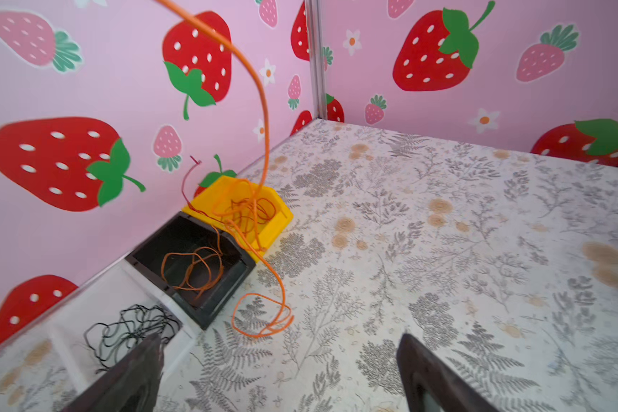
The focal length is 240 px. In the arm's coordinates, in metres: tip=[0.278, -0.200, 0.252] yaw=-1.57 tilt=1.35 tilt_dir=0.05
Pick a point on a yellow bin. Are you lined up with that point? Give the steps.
Yellow bin: pixel (275, 229)
Where the gripper would land if lowered vertically: below the picture
Error right in the picture ≈ -0.053 m
Error up in the picture ≈ 0.280 m
Picture right, in the arm's axes = (cos(yaw), sin(yaw)) = (cos(-1.57), sin(-1.57)) = (0.001, -1.000)
Picture up, in the arm's axes = (-sin(yaw), cos(yaw)) = (1.000, 0.001)
Move = error right × picture right + error up × picture up = -0.053 × (0.001, -1.000) + 0.280 × (1.000, 0.001) = (0.280, 0.053) m
New position = tip + move = (0.278, -0.200) + (0.280, 0.053) = (0.558, -0.147) m
Length of the move = √(0.280² + 0.053²) = 0.285 m
Lined up (within 0.02 m)? 0.285 ≥ 0.02, so no
